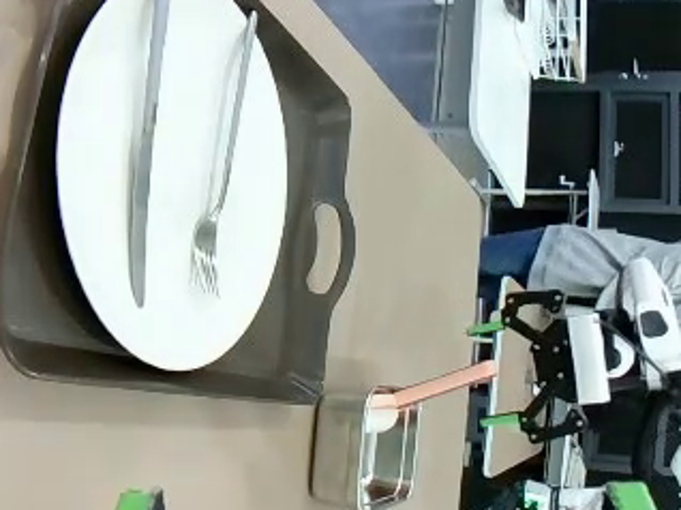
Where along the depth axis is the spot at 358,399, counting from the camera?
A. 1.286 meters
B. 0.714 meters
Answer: B
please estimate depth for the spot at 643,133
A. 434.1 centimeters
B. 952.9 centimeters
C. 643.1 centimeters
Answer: A
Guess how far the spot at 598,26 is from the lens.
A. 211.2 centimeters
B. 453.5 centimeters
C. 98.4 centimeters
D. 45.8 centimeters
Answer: B
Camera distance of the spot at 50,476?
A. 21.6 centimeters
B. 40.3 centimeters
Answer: B
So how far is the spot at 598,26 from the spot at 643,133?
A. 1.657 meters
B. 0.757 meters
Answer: B
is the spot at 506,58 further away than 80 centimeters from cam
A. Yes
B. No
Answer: A
